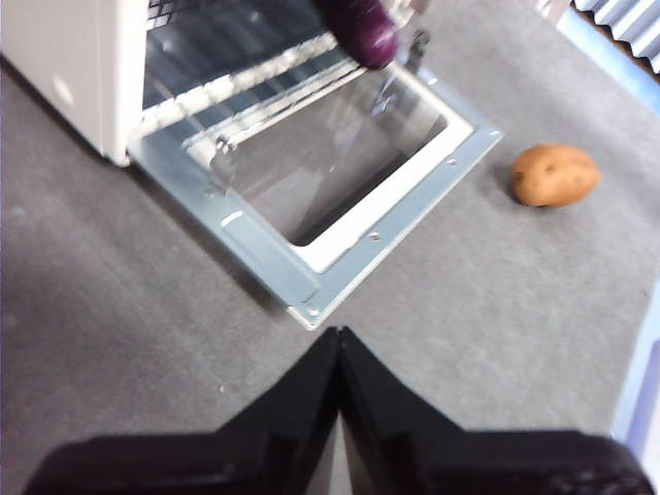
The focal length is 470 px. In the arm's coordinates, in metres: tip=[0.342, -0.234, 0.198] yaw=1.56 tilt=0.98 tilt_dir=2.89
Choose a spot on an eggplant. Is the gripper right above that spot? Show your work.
Eggplant: at (361, 25)
Spot straight below the gripper: (232, 467)
Error right in the image ≈ 0.036 m
Error up in the image ≈ 0.256 m
Image right, in the arm's axes = (cos(yaw), sin(yaw)) = (cos(1.56), sin(1.56)) = (0.011, 1.000)
Image up, in the arm's axes = (-sin(yaw), cos(yaw)) = (-1.000, 0.011)
Move = error right × image right + error up × image up = 0.036 × (0.011, 1.000) + 0.256 × (-1.000, 0.011) = (-0.256, 0.039) m
Target = tip + move = (0.342, -0.234) + (-0.256, 0.039) = (0.086, -0.195) m
Distance to move = √((-0.256)² + 0.039²) = 0.259 m
Lined up (within 0.02 m)? 0.259 ≥ 0.02, so no
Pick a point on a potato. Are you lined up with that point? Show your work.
Potato: at (553, 174)
Spot straight below the gripper: (232, 467)
Error right in the image ≈ 0.263 m
Error up in the image ≈ 0.259 m
Image right, in the arm's axes = (cos(yaw), sin(yaw)) = (cos(1.56), sin(1.56)) = (0.011, 1.000)
Image up, in the arm's axes = (-sin(yaw), cos(yaw)) = (-1.000, 0.011)
Move = error right × image right + error up × image up = 0.263 × (0.011, 1.000) + 0.259 × (-1.000, 0.011) = (-0.256, 0.266) m
Target = tip + move = (0.342, -0.234) + (-0.256, 0.266) = (0.086, 0.032) m
Distance to move = √((-0.256)² + 0.266²) = 0.369 m
Lined up (within 0.02 m)? 0.369 ≥ 0.02, so no
